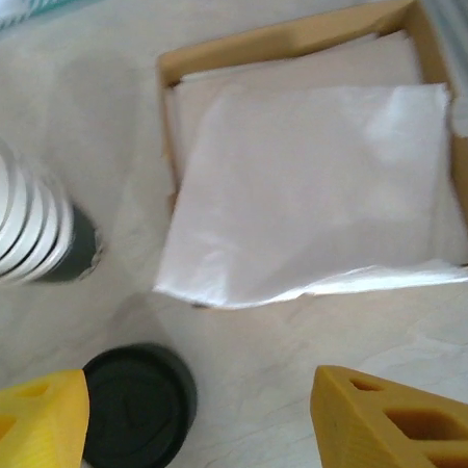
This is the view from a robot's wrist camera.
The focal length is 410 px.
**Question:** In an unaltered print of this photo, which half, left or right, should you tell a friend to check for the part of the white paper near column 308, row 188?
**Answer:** right

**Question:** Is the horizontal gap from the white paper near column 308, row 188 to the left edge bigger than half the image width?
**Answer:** yes

